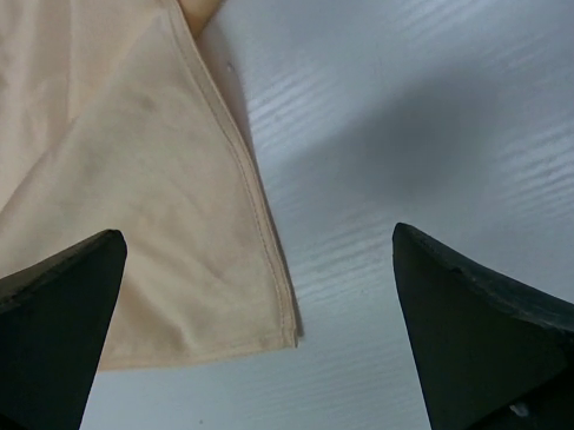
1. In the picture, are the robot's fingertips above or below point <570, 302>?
above
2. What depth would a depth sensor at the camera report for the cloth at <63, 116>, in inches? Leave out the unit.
10
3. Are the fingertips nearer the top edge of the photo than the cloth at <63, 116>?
no
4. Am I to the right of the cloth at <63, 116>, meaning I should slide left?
yes
